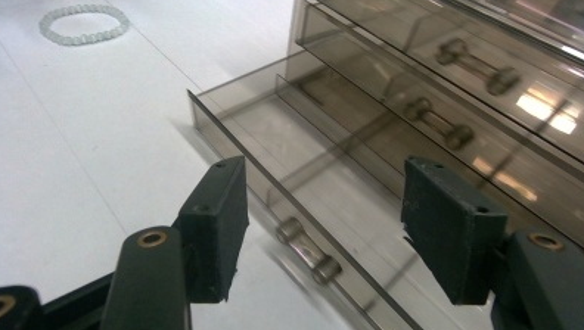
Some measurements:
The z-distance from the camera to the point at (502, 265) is 2.6 in.
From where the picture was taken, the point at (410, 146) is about 7.4 in away.
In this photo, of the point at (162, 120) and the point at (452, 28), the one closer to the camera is the point at (452, 28).
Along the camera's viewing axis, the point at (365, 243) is 6.8 in out.
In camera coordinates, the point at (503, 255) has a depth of 2.7 in.
